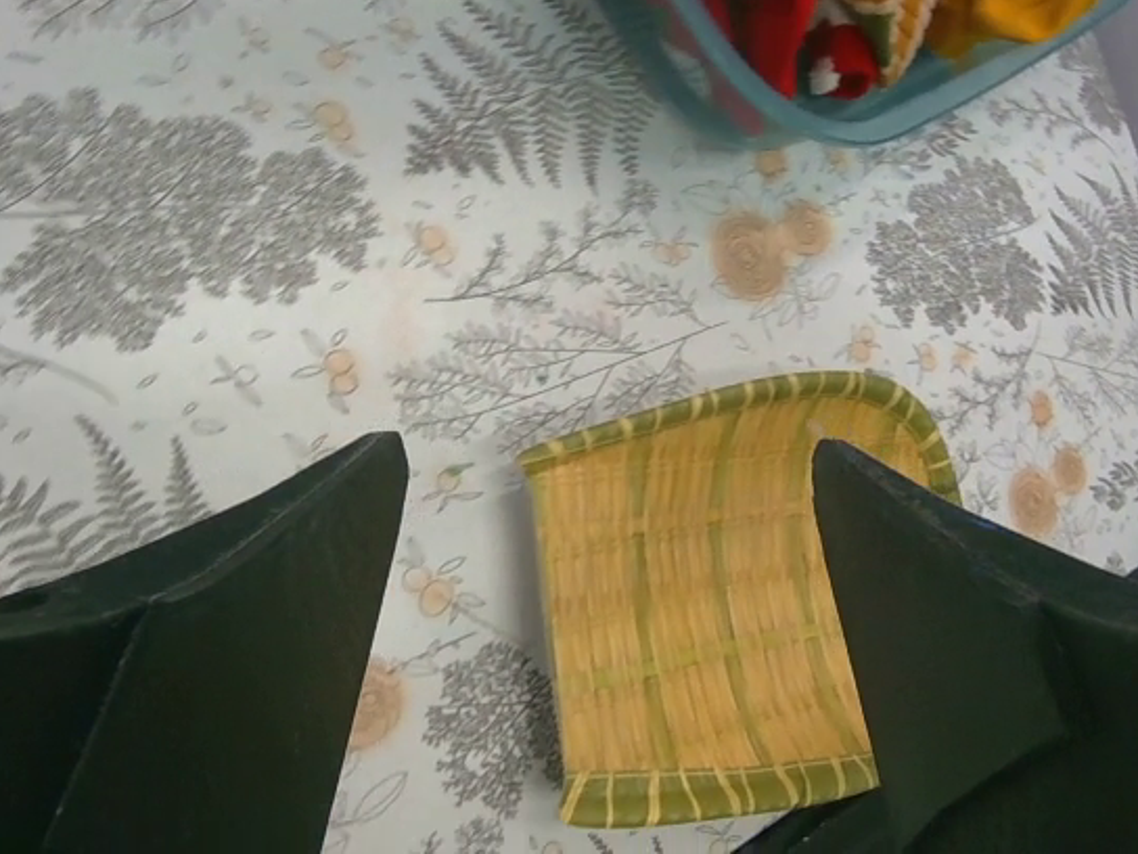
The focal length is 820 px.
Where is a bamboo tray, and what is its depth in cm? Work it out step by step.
Location: (706, 695)
Endpoints: (728, 389), (778, 811)
Span in pixels = √((778 - 728)² + (811 - 389)²) = 425 px
True span ≈ 15.8 cm
Distance = focal length × true span / span in pixels = 820 × 15.8 / 425 = 30.5 cm
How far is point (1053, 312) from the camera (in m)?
0.49
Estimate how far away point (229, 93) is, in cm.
29.5
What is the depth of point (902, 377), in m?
0.42
